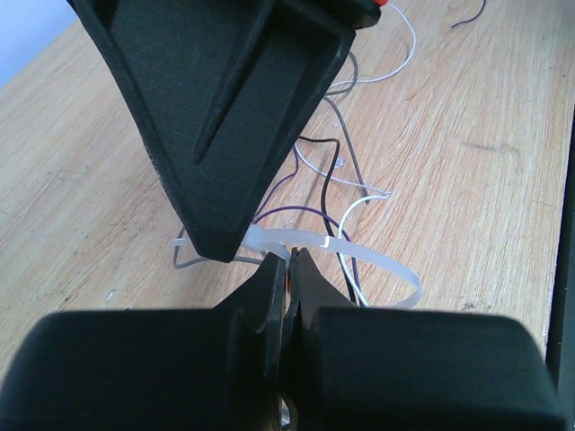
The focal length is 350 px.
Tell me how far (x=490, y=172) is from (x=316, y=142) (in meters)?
0.15

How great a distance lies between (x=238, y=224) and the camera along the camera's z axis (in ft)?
0.38

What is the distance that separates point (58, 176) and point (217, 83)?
0.37 meters

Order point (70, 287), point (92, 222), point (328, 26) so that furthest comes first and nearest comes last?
point (92, 222) > point (70, 287) > point (328, 26)

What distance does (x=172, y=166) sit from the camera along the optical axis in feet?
0.34

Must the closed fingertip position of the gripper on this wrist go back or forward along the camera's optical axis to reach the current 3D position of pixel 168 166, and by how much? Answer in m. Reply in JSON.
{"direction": "back", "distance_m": 0.048}

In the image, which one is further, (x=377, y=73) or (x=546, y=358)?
(x=377, y=73)

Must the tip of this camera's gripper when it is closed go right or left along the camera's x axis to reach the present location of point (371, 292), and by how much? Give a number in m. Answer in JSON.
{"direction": "right", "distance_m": 0.065}

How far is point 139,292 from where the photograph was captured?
0.28m

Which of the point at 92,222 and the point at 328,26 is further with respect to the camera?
the point at 92,222

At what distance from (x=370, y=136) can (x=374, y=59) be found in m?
0.11

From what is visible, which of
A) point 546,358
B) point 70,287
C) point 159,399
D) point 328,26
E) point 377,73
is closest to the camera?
point 159,399

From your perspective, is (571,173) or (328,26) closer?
(328,26)

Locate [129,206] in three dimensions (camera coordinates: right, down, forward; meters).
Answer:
(-0.152, -0.010, 0.336)

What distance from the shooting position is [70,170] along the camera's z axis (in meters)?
0.38

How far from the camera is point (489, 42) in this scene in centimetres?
34.8

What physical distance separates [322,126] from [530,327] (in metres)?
0.23

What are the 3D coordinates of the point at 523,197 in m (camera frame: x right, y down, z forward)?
(0.174, -0.014, 0.257)

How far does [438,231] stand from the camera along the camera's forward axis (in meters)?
0.26

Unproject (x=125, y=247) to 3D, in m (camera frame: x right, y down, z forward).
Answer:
(-0.145, 0.027, 0.311)

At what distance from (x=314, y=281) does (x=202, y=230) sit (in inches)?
1.57

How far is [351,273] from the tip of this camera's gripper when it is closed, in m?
0.12

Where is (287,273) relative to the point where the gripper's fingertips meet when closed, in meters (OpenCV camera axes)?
(0.006, 0.000, -0.037)

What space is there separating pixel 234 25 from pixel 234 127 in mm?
27

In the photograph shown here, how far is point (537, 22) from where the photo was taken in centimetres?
34.7

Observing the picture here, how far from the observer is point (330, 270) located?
0.26m

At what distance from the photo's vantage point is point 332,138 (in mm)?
326
